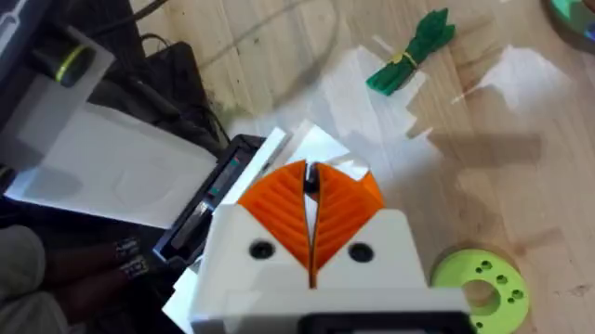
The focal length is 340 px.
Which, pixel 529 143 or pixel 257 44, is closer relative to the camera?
pixel 529 143

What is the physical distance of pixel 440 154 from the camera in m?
0.361

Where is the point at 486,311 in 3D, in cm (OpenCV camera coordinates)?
(18.7, 15.1, 34.3)

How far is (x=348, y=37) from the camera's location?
38.5cm

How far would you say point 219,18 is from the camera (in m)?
0.433

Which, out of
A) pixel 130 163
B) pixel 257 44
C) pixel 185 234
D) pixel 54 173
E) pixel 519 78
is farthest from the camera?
pixel 257 44

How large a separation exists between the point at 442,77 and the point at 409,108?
4.5cm

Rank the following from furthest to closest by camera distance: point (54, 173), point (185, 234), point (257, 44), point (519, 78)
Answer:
point (257, 44) > point (519, 78) > point (185, 234) > point (54, 173)

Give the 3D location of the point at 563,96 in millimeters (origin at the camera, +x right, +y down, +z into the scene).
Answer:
(252, -64, 326)

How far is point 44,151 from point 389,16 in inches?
13.49

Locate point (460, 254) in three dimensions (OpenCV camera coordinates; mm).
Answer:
(162, 94, 345)

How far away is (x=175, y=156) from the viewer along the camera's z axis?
0.620 feet

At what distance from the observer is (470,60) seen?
348 mm

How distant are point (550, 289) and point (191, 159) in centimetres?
36.6

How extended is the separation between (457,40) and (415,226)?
7.95 inches

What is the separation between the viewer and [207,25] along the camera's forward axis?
43.9cm

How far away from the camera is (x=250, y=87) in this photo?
0.423 meters

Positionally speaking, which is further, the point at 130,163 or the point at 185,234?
the point at 185,234

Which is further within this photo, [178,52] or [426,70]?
[178,52]

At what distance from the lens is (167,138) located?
0.185 metres

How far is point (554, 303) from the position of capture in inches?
13.28

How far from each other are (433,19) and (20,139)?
0.347 m

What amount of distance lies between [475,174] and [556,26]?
160mm
